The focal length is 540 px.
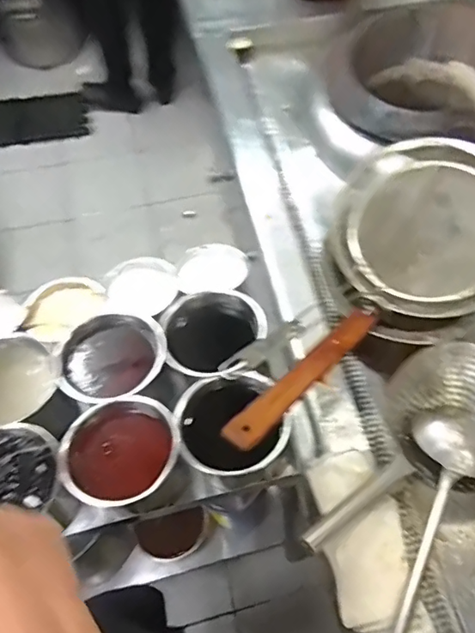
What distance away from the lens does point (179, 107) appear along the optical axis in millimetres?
2635

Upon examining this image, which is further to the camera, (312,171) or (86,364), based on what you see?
(312,171)

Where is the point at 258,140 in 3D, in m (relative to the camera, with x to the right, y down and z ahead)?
(0.048, -0.371, 1.203)

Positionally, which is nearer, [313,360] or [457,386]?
[313,360]

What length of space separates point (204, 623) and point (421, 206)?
49.30 inches

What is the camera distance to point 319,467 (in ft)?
2.549

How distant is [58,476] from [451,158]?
75.9cm

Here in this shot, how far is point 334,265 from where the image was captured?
0.825 m

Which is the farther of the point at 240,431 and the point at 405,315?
the point at 405,315

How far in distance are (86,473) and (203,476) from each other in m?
0.165

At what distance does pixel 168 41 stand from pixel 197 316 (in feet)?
6.345

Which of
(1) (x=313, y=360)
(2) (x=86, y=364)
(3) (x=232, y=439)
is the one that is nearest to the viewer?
(3) (x=232, y=439)

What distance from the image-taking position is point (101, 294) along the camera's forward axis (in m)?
0.951

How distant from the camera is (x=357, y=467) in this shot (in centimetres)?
75.6

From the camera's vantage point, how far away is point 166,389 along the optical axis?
97.3 cm

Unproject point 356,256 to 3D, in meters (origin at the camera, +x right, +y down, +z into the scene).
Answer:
(0.187, -0.092, 0.843)

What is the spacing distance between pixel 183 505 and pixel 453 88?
1198 mm

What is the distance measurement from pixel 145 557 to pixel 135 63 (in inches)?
88.68

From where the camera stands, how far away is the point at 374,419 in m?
0.888

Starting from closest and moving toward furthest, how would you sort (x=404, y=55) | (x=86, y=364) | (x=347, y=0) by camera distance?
(x=86, y=364)
(x=404, y=55)
(x=347, y=0)

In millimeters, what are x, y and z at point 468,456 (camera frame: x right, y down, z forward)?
(330, 200, 725)

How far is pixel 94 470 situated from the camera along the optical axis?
0.775 m

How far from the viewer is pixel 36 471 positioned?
0.762 meters
